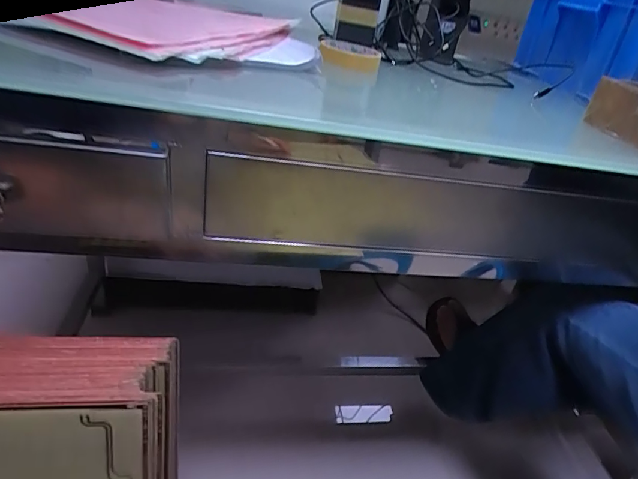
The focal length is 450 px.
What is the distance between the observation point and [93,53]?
0.425 meters

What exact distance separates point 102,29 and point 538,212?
1.674 ft

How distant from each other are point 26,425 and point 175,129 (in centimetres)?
30.2

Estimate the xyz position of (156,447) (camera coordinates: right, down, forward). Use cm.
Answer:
(-16.2, 20.9, 46.5)

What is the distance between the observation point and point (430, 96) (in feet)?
2.600

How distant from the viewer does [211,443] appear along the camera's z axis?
92.3 centimetres

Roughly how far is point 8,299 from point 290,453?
84.1 centimetres

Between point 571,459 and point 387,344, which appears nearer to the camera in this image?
point 571,459

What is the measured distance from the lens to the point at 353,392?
981mm

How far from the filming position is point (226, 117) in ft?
1.271

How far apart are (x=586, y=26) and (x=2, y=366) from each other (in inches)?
36.77

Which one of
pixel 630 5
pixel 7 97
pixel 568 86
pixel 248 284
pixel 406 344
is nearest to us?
pixel 7 97

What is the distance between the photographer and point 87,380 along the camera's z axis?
1.485ft

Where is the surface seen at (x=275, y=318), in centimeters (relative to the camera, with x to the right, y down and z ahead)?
(-12.2, 22.9, 131.2)

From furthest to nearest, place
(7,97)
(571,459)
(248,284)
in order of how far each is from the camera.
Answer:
(248,284) > (571,459) > (7,97)

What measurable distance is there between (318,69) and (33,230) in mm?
353

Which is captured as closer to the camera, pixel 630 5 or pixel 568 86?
pixel 630 5

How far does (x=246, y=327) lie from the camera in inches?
51.77

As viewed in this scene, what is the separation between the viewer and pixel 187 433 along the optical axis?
91.4 cm

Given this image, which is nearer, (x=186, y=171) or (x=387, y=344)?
(x=186, y=171)

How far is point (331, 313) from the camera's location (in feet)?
4.335

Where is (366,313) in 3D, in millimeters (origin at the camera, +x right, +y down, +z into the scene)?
(145, 220, 1331)

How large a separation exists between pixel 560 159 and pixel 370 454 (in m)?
0.768
